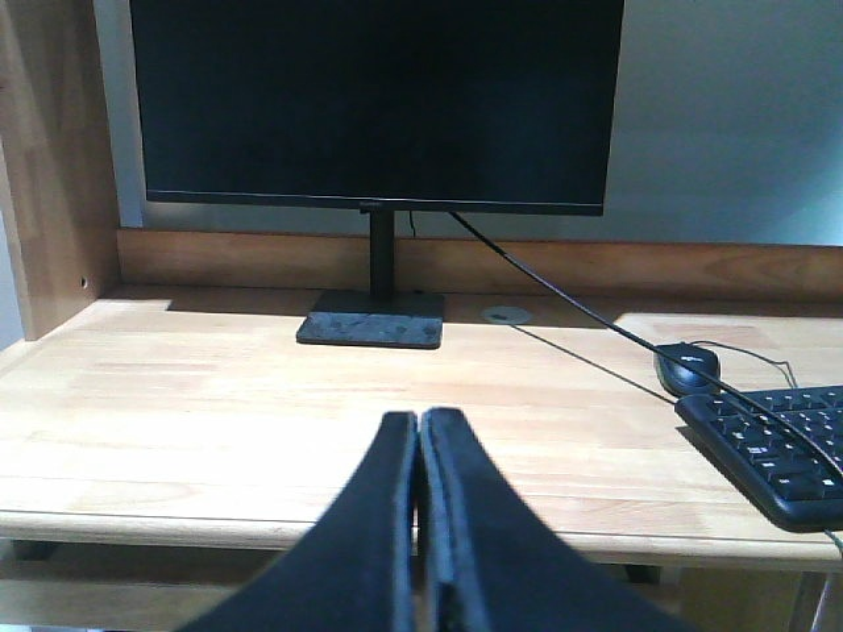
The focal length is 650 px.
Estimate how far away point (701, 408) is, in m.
0.58
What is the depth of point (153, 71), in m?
0.73
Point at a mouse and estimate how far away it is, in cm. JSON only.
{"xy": [689, 368], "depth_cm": 63.0}
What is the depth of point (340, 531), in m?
0.08
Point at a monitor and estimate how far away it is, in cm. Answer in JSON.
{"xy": [376, 100], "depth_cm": 73.3}
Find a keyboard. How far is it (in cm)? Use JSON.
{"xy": [776, 448], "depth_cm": 52.4}
